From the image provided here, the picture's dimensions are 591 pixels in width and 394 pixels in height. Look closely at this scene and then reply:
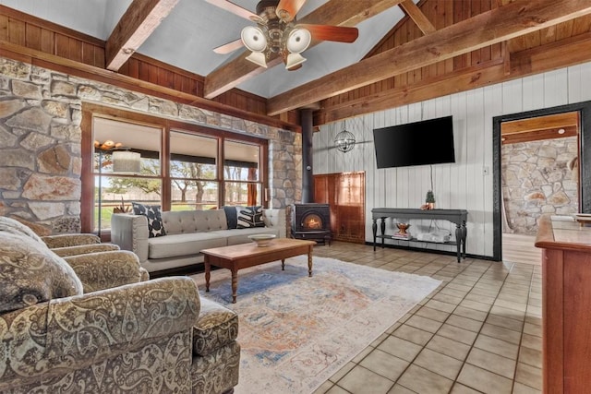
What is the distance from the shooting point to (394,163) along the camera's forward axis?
5180 millimetres

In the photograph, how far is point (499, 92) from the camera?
14.1 feet

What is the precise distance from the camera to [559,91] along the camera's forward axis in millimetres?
3826

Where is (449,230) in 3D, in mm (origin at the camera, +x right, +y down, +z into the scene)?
(2666, 576, 4734)

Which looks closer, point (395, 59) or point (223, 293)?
point (223, 293)

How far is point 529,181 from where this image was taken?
6.93m

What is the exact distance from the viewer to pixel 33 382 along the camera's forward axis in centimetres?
78

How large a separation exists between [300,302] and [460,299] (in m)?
1.58

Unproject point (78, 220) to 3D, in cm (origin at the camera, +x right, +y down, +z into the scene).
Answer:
(-268, 30, 336)

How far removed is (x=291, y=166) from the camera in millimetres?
6086

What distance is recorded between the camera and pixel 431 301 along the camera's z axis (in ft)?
8.68

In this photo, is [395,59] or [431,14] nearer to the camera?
[395,59]

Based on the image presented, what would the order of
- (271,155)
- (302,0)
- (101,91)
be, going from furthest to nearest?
1. (271,155)
2. (101,91)
3. (302,0)

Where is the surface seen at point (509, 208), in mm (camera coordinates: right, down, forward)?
(5658, 293, 7227)

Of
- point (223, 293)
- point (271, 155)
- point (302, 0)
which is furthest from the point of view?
point (271, 155)

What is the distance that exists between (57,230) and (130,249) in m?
0.94

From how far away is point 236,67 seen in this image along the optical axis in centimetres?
376

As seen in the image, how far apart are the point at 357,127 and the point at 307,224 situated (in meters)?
2.39

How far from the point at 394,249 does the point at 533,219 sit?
4.47 meters

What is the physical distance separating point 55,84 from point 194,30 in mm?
1768

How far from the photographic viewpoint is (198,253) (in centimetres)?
355

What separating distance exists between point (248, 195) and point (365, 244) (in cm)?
264

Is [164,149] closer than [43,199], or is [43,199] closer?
[43,199]
